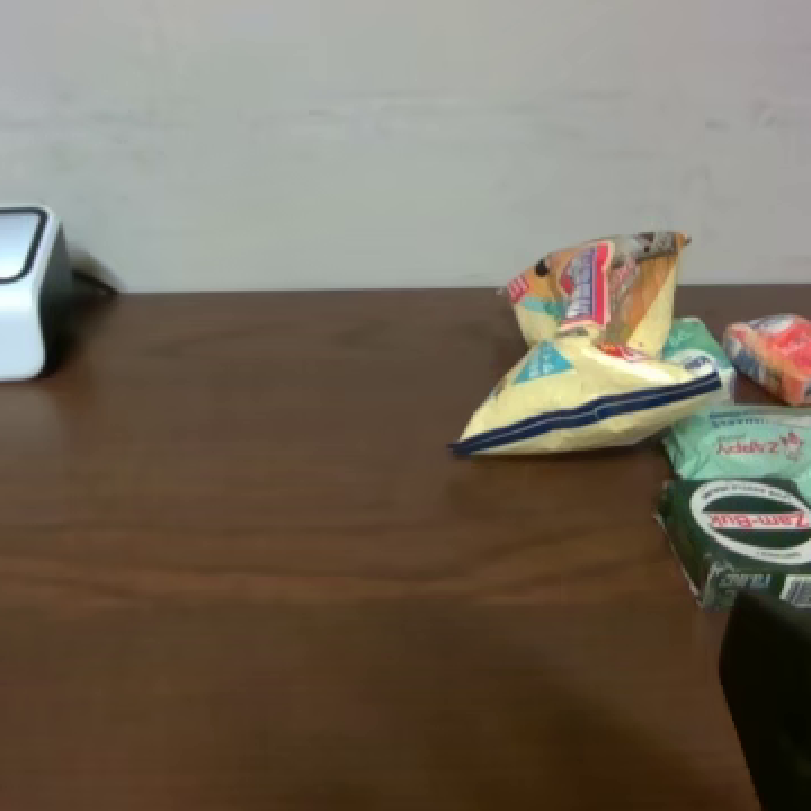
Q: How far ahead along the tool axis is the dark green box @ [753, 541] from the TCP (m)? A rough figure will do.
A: 0.19 m more.
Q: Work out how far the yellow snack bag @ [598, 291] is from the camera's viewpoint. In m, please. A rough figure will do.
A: The depth is 0.42 m.
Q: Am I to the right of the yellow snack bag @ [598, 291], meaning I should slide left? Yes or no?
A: No.
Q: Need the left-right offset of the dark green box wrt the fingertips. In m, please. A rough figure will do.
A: Looks like 0.18 m right.
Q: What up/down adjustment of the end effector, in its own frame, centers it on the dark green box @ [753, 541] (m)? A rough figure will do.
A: Move 0.11 m down.
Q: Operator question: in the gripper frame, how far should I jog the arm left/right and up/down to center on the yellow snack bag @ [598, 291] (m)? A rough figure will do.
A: Move 0.15 m right and 0.05 m down.
